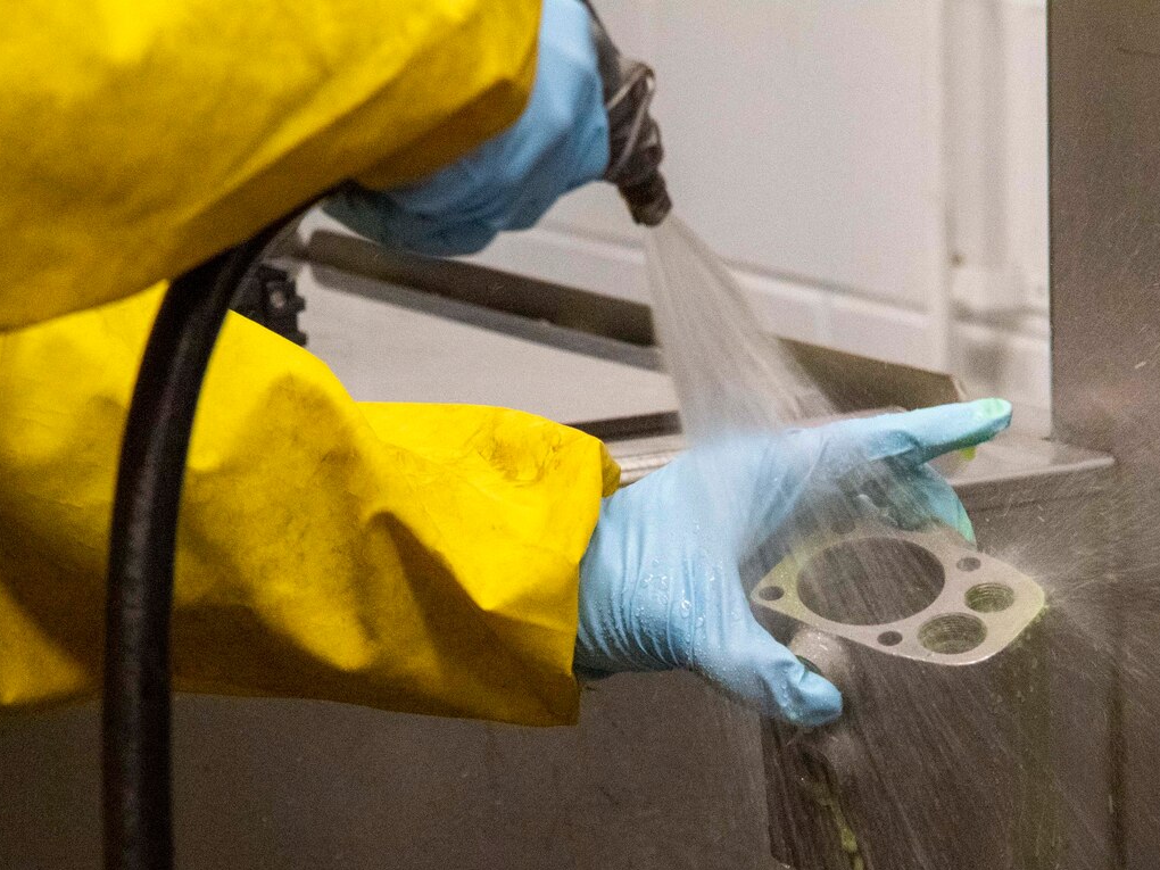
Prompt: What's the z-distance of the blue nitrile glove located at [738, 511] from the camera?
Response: around 150.5 cm

